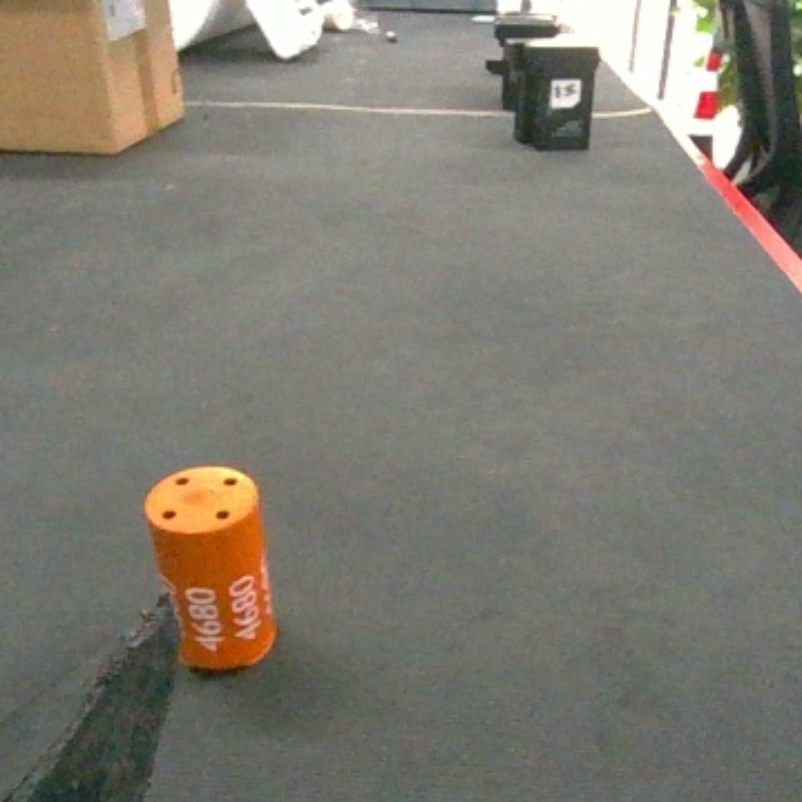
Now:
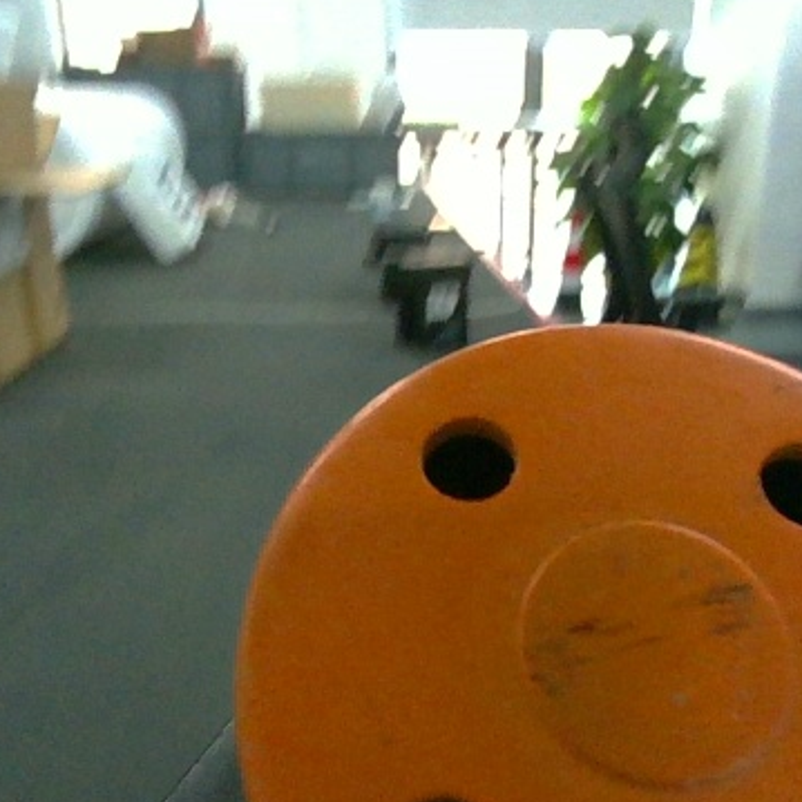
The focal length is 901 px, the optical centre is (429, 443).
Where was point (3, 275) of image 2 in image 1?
[121, 35]
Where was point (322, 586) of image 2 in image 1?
moved
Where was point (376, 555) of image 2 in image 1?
moved
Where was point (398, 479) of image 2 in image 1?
moved
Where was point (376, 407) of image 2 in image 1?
moved
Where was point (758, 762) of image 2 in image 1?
out of view
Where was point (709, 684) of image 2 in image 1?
out of view
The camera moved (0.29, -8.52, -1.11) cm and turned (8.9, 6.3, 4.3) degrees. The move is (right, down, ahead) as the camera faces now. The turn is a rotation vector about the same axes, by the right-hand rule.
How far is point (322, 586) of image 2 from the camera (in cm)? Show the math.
Match in image 1: it moved, so can't triangulate
Estimated depth ~ 7.1 cm
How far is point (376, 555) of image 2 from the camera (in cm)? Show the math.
Match in image 1: it moved, so can't triangulate
Estimated depth ~ 7.1 cm
